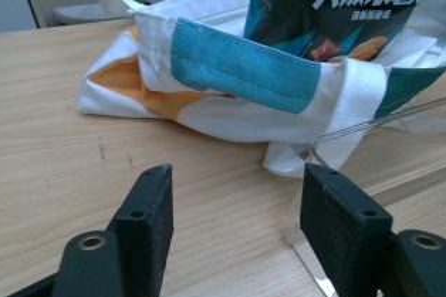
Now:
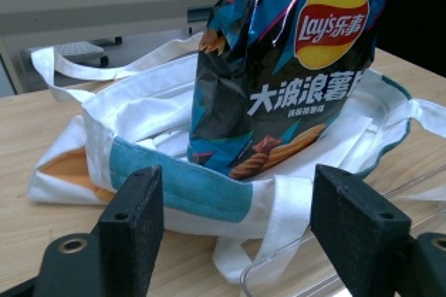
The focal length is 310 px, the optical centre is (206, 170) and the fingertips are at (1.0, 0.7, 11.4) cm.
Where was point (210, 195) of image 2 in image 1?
[275, 78]
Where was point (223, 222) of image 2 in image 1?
[281, 117]
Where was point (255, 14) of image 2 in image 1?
out of view
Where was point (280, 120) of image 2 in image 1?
[343, 22]
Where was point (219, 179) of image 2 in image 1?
[285, 59]
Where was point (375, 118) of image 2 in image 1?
[439, 40]
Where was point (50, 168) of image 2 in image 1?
[99, 78]
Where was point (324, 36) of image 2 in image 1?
out of view
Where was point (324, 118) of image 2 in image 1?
[387, 31]
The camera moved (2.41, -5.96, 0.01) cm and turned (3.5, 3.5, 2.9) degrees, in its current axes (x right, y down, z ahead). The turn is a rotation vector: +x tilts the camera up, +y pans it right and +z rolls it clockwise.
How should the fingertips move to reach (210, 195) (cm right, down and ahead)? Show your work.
Match in image 1: (275, 78)
Lens distortion: small
With the camera's turn undone = (275, 78) rotated by (-3.5, -3.5, -2.9) degrees = (250, 96)
Disparity in y = 96 - 195 = -99 px
Pixels from centre = 96 - 170 = -74 px
Depth = (focal length · move down - pixels from centre · move ahead) / disparity = (310 · (-5.96) - (-74) · 0.01) / (-99) = (-1847.6 - (-0.74)) / (-99) = -1846.86 / (-99) = 18.7 cm
Right of the camera = (x - centre x) · depth / focal length = (210 - 206) · 18.7 / 310 = 0.2 cm
Down from the camera = (y - centre y) · depth / focal length = (195 - 170) · 18.7 / 310 = 1.5 cm
Offset = (right, down, depth) - fingertips = (0.2, 1.5, 18.7) - (1.0, 0.7, 11.4) = (-0.8, 0.8, 7.3) cm
If I closed now, would that point be between the fingertips? no
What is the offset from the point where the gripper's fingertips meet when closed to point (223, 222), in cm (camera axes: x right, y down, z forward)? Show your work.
Match in image 1: (281, 117)
Lens distortion: small
With the camera's turn undone = (281, 117) rotated by (-3.5, -3.5, -2.9) degrees = (258, 134)
Disparity in y = 134 - 222 = -88 px
Pixels from centre = 134 - 170 = -36 px
Depth = (focal length · move down - pixels from centre · move ahead) / disparity = (310 · (-5.96) - (-36) · 0.01) / (-88) = (-1847.6 - (-0.36)) / (-88) = -1847.24 / (-88) = 21.0 cm
Right of the camera = (x - centre x) · depth / focal length = (223 - 206) · 21.0 / 310 = 1.2 cm
Down from the camera = (y - centre y) · depth / focal length = (222 - 170) · 21.0 / 310 = 3.5 cm
Offset = (right, down, depth) - fingertips = (1.2, 3.5, 21.0) - (1.0, 0.7, 11.4) = (0.2, 2.8, 9.6) cm
If I closed now, would that point be between the fingertips? no
